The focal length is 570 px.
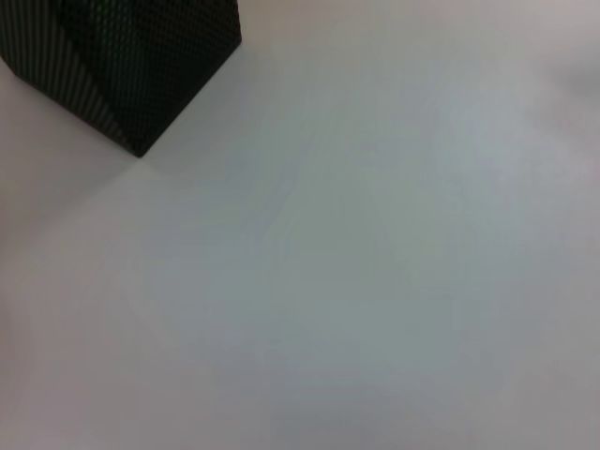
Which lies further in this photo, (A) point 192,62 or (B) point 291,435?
(A) point 192,62

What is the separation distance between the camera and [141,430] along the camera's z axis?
0.20 metres

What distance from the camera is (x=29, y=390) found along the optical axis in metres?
0.20

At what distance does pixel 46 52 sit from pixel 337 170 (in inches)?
4.45

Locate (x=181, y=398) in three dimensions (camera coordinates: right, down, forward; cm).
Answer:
(-3.9, 6.0, 20.2)

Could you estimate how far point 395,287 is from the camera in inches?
8.49

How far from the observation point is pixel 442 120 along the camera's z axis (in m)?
0.24

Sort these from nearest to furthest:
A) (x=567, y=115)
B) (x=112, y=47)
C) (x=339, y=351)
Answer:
(x=112, y=47) → (x=339, y=351) → (x=567, y=115)

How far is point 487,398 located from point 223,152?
13.7 cm

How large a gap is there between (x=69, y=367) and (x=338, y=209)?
0.376 feet

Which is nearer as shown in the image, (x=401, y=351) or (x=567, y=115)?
(x=401, y=351)

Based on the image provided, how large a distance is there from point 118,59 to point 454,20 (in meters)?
0.15

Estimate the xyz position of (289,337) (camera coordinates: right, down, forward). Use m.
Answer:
(-0.002, 0.041, 0.209)

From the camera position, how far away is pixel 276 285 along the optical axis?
0.21m

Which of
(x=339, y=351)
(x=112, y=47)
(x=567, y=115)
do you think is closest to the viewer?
(x=112, y=47)

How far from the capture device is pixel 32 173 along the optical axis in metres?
0.23

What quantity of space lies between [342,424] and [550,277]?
96 millimetres

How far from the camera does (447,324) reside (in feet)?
0.69

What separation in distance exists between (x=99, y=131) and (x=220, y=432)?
12.8cm

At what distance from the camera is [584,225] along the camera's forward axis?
22.5 cm

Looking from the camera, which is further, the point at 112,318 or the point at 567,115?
the point at 567,115

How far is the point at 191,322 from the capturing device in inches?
8.29

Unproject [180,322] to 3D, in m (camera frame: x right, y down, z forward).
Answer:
(-0.042, 0.035, 0.210)
